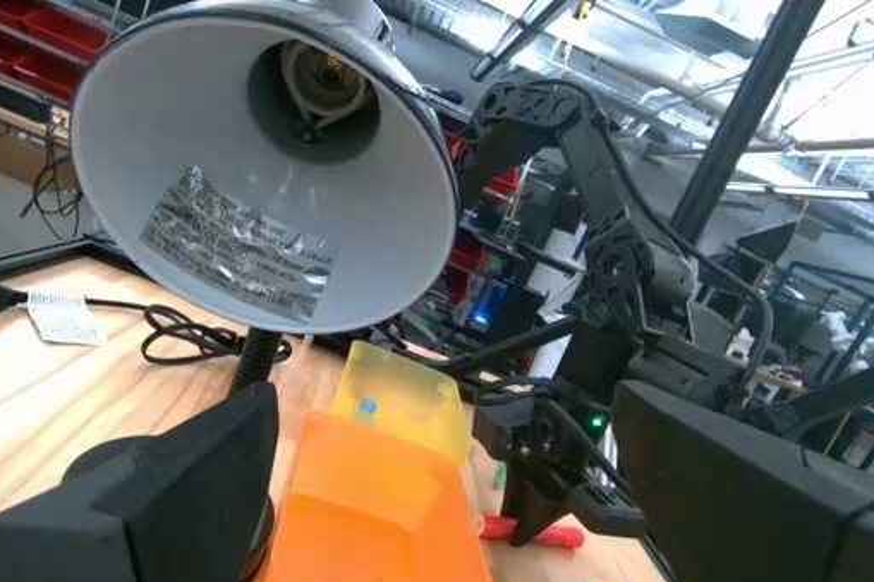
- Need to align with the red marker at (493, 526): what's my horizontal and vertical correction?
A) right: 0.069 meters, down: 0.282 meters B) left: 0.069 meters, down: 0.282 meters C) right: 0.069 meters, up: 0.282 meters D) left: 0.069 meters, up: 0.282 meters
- A
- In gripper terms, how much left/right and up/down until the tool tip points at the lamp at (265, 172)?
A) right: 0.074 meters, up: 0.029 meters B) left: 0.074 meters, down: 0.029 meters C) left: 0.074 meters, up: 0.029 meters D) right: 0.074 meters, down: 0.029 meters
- C
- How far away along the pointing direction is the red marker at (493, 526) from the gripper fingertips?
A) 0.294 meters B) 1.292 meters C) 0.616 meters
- A
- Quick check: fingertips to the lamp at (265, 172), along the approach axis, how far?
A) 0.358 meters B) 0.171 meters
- B
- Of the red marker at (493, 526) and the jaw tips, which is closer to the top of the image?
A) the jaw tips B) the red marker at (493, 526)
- A
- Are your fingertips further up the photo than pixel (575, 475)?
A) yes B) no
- A
